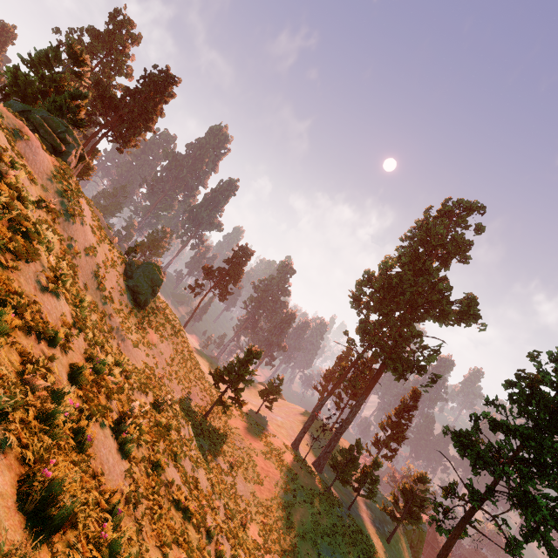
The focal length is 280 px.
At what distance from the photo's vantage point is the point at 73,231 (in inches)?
604

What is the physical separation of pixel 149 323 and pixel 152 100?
117ft

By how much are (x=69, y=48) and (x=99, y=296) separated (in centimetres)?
2408

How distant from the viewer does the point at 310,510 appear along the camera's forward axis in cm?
2506

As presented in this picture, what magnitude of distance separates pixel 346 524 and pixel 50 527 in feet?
108

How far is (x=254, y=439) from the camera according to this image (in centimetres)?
3002

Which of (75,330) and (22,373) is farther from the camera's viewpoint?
(75,330)

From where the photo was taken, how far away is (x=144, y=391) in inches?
490

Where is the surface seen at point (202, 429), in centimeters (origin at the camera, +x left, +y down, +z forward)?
(708, 1397, 2591)

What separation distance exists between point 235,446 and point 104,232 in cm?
2283

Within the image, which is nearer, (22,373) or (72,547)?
(72,547)

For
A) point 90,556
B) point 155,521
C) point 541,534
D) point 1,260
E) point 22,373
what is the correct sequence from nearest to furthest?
point 90,556, point 22,373, point 1,260, point 155,521, point 541,534

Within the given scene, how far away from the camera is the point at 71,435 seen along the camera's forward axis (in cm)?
481

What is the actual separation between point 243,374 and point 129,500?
72.7ft

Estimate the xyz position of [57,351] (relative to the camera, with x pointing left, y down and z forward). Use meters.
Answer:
(4.46, 1.47, 5.63)

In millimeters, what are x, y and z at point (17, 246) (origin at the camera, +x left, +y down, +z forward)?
(5221, -654, 5578)

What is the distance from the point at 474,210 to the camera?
128ft

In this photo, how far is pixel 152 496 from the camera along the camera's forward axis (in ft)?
23.4

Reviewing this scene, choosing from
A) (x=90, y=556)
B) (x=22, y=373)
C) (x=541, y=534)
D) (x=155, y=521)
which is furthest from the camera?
(x=541, y=534)

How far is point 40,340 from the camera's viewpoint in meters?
5.23

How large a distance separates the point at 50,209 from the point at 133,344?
383 inches

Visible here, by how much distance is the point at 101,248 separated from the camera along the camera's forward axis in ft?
64.1

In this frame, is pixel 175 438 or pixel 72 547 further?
pixel 175 438
